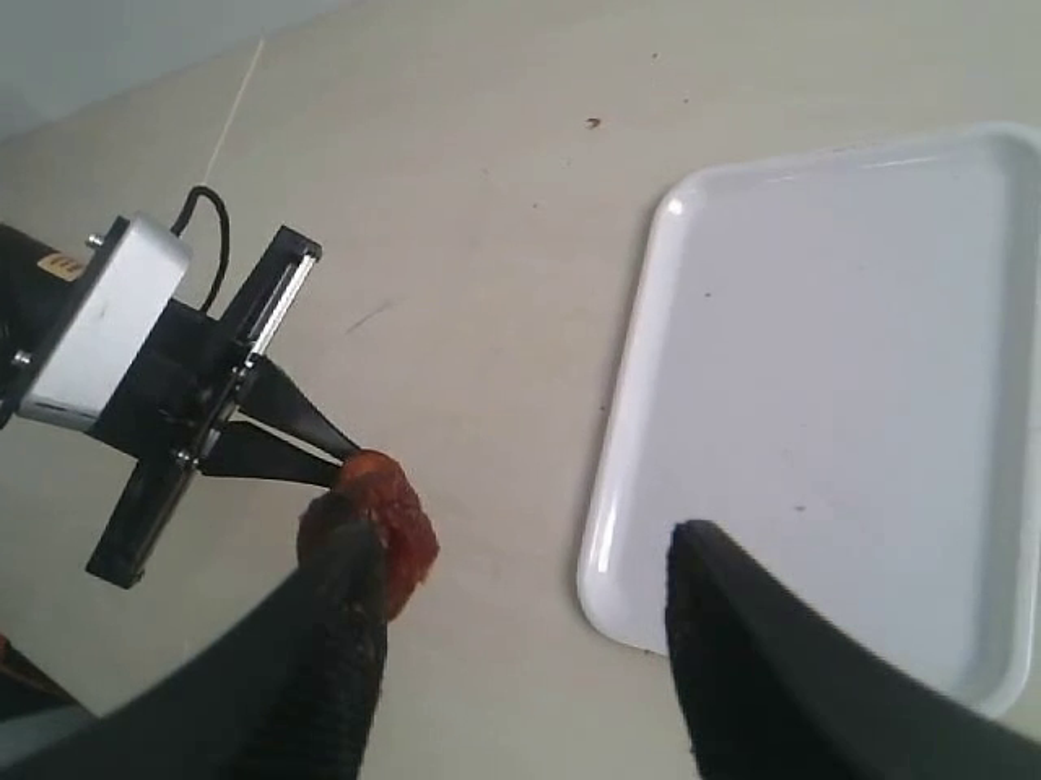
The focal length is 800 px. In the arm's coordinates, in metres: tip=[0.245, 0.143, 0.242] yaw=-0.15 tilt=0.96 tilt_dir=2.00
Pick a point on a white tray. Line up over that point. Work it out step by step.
White tray: pixel (825, 397)
Going straight down, the gripper lands at: (932, 661)
Error right in the picture ≈ -0.026 m
Error up in the picture ≈ 0.117 m
Picture right, in the arm's axes = (cos(yaw), sin(yaw)) = (cos(-0.15), sin(-0.15)) = (0.989, -0.149)
Picture up, in the arm's axes = (-sin(yaw), cos(yaw)) = (0.149, 0.989)
Move = error right × picture right + error up × picture up = -0.026 × (0.989, -0.149) + 0.117 × (0.149, 0.989) = (-0.008, 0.120) m
New position = tip + move = (0.245, 0.143) + (-0.008, 0.120) = (0.237, 0.263) m
Distance to move = √((-0.008)² + 0.120²) = 0.120 m
Lined up before moving (within 0.02 m)? 0.120 ≥ 0.02, so no
